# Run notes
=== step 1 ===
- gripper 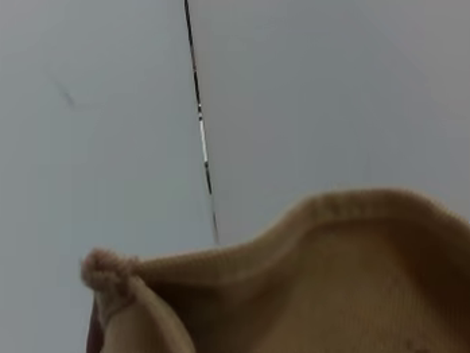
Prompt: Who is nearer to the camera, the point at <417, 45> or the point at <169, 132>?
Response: point at <417, 45>

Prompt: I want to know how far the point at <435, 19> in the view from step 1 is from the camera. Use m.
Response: 0.690

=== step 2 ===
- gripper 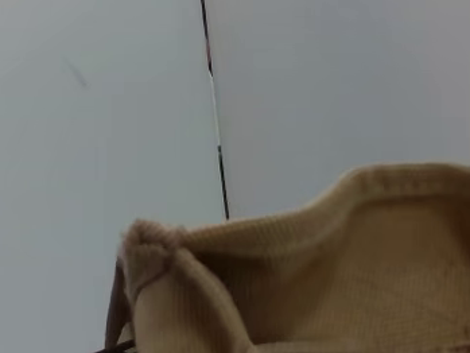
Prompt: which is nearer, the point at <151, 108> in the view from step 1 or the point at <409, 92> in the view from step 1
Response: point at <409, 92> in the view from step 1

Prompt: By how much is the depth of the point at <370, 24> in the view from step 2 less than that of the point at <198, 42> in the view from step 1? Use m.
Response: 0.163

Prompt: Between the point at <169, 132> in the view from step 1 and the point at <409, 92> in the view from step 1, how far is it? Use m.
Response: 0.297

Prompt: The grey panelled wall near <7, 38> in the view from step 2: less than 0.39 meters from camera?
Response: No

